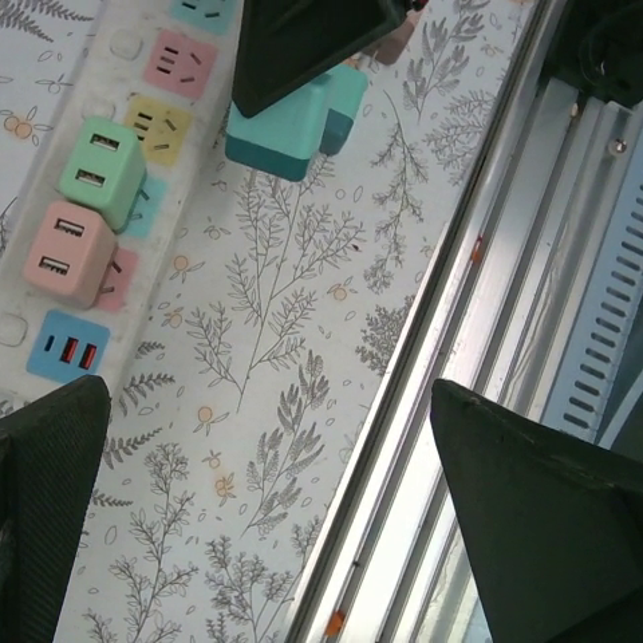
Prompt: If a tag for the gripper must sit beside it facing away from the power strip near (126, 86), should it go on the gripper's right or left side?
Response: right

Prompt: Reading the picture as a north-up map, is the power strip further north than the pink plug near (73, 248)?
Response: yes

